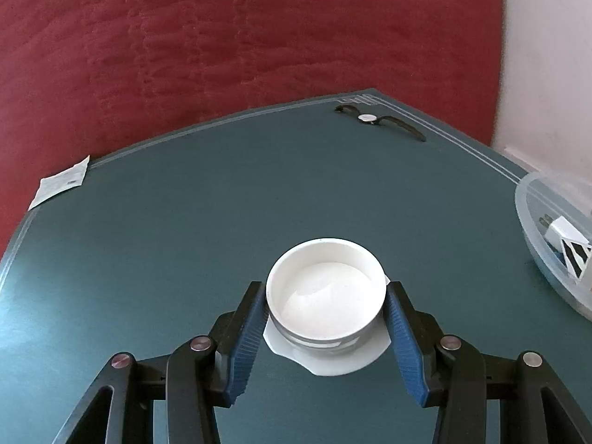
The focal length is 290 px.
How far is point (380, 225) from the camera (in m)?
0.26
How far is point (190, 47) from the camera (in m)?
0.42
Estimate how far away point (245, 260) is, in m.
0.23
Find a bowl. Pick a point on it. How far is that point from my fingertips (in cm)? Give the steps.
Where the fingertips would meet: at (328, 288), depth ≈ 13.1 cm
Bowl: at (325, 292), depth ≈ 11.6 cm
Ahead = object depth - fingertip depth = 11.6 - 13.1 = -1.5 cm
Right of the fingertips ≈ -0.1 cm
Down from the fingertips ≈ -0.2 cm
Straight-line distance = sqrt(ahead^2 + right^2 + down^2) = sqrt((-1.5)^2 + (-0.1)^2 + (-0.2)^2) = 1.5 cm
